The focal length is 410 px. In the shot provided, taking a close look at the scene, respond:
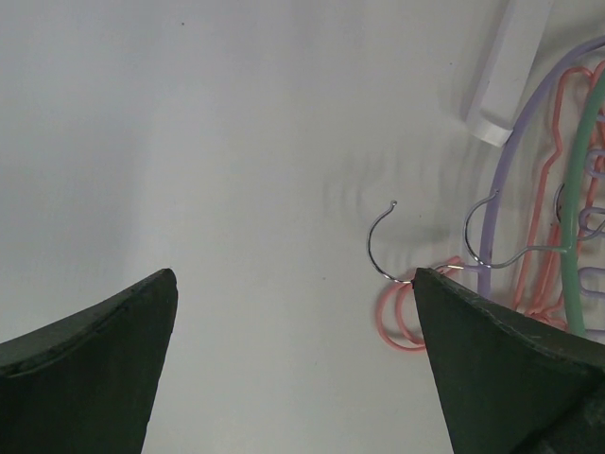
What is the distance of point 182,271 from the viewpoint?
11.74 inches

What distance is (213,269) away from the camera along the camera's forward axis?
0.300 meters

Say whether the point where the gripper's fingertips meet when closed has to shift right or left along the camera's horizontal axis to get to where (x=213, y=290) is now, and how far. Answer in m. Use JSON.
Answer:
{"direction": "left", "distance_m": 0.063}

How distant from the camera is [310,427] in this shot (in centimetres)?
29.7

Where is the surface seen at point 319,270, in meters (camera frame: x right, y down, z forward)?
(0.012, 0.033, 0.308)

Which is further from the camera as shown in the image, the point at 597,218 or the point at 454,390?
the point at 597,218

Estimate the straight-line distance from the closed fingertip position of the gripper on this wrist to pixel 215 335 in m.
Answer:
0.171

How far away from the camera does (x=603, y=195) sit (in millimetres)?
336

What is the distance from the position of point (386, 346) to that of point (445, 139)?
170 mm

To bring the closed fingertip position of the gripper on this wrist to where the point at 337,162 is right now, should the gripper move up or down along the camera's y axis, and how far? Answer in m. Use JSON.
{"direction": "up", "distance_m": 0.069}

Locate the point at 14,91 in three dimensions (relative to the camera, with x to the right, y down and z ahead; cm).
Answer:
(-21.5, -10.1, 29.9)

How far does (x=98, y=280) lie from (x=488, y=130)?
1.020 ft

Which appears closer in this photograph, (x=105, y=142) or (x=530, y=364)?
(x=530, y=364)

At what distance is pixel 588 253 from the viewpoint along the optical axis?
0.330 metres

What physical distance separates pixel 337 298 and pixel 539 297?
0.535ft

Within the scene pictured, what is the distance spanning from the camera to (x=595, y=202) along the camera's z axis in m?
0.335

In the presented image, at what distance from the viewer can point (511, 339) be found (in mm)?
83

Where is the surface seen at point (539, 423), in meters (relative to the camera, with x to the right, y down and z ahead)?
(0.043, 0.035, 0.073)

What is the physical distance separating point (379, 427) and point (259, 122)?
0.248 meters

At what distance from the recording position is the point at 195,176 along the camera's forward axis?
1.001ft

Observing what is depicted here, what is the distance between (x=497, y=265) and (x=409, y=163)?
0.350ft

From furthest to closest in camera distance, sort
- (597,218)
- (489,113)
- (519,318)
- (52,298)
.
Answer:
1. (597,218)
2. (489,113)
3. (52,298)
4. (519,318)

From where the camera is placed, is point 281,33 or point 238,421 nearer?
point 238,421

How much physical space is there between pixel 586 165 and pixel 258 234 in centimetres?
27.1

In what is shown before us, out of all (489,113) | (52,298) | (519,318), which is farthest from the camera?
(489,113)

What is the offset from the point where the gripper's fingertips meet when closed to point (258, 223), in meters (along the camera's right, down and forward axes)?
(-0.031, -0.021, 0.157)

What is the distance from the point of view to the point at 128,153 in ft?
0.991
